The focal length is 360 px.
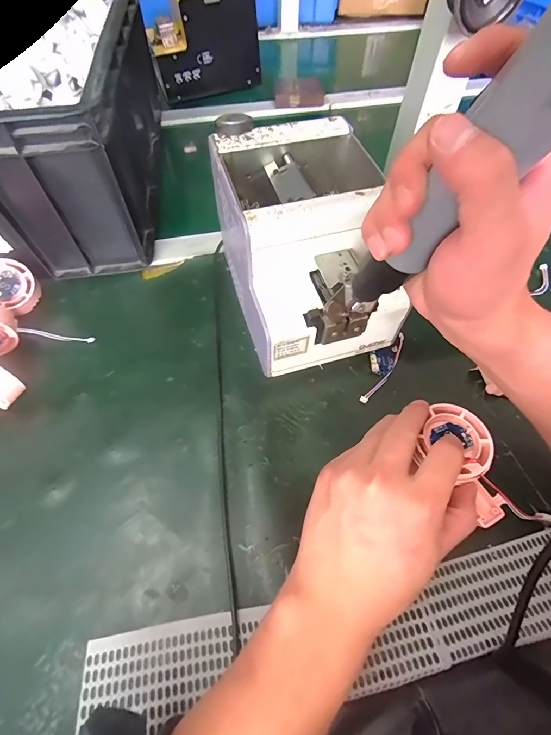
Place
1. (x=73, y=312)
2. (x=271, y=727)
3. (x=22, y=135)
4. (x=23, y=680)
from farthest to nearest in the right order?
(x=73, y=312), (x=22, y=135), (x=23, y=680), (x=271, y=727)

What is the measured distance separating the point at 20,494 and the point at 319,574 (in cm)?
24.3

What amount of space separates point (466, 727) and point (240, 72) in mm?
960

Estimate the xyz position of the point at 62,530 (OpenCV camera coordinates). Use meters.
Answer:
(-0.158, 0.120, 0.278)

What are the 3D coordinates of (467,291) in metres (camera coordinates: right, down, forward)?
(0.089, -0.035, 0.165)

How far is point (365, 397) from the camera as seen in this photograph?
330 mm

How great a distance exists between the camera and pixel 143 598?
0.842ft

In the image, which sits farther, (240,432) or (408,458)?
(240,432)

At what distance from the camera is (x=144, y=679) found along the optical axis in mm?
234

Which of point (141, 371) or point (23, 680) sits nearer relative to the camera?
point (23, 680)

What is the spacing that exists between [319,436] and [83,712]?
228 millimetres

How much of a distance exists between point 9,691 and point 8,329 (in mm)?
273

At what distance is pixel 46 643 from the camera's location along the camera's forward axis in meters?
0.245

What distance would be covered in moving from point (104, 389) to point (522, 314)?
1.084 ft

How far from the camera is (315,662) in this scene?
0.636 feet

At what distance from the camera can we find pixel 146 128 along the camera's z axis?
0.540 meters

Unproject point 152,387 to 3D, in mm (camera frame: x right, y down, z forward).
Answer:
(-114, 18, 342)

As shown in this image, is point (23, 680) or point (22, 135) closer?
point (23, 680)

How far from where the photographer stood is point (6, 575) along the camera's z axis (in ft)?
0.872

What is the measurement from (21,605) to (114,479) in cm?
9.3

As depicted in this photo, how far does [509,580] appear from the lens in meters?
0.253

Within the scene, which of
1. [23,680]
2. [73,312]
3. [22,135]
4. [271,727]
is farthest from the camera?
[73,312]

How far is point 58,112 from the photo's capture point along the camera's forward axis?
0.273m
